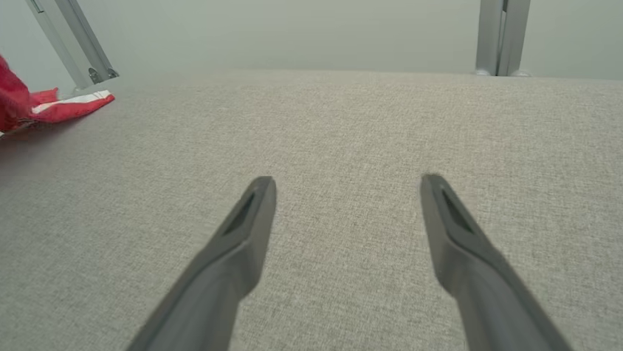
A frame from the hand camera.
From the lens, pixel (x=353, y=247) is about 21.4 centimeters away.
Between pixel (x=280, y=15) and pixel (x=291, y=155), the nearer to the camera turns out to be pixel (x=291, y=155).
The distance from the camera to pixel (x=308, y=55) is 75.9 centimeters.
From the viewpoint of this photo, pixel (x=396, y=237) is 21.2 centimeters away.
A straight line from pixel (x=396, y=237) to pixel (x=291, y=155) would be 11.7 centimeters long.
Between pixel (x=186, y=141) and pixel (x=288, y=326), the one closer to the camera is pixel (x=288, y=326).
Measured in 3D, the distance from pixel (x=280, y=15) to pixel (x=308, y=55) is 9.6 centimeters.
